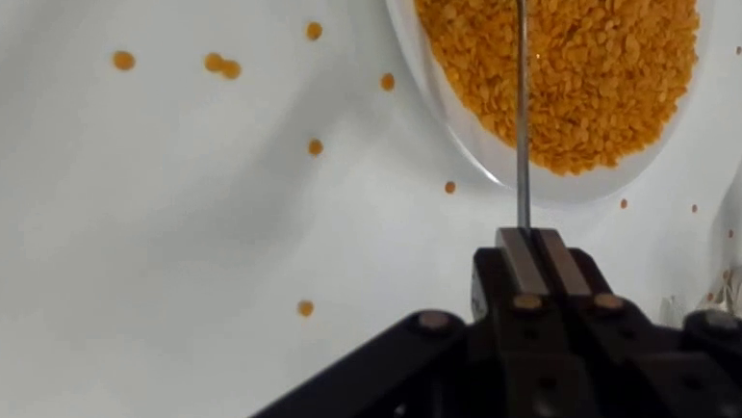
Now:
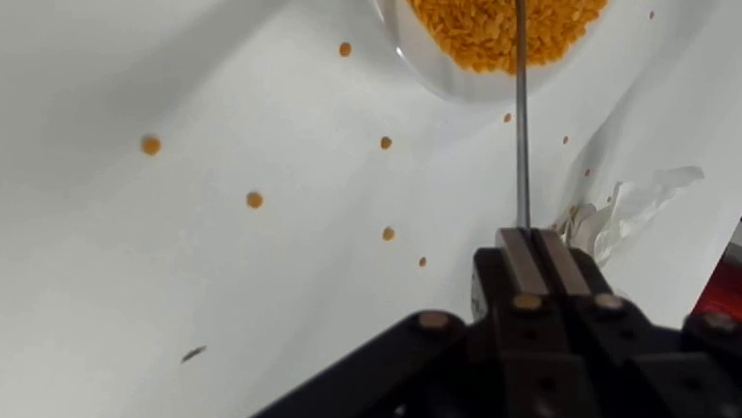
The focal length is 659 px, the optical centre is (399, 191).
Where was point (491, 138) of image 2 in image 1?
[613, 225]
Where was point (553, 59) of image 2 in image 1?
[651, 141]
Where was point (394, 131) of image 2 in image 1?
hidden
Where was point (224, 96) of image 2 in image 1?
[356, 254]
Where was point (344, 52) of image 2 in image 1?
[449, 190]
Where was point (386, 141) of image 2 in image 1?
hidden
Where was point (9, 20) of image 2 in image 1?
[187, 240]
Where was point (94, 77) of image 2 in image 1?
[253, 265]
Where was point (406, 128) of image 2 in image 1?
hidden
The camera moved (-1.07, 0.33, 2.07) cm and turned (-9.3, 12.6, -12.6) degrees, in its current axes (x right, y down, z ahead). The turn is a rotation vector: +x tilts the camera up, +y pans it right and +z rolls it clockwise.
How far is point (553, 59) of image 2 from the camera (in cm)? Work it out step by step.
In image 1: (651, 141)
Lens distortion: small
With the camera's turn undone = (651, 141) rotated by (9.3, -12.6, 12.6) degrees = (515, 77)
Disparity in x = 515 - 553 = -38 px
Pixels from centre = 515 - 399 = 116 px
Depth = (focal length · move right - pixels from centre · move ahead) / disparity = (659 · (-1.07) - 116 · 2.07) / (-38) = (-705.13 - 240.12) / (-38) = -945.25 / (-38) = 24.9 cm
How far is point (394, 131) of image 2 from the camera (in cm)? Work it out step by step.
In image 1: hidden, so can't triangulate
Estimated depth ≈ 21.2 cm
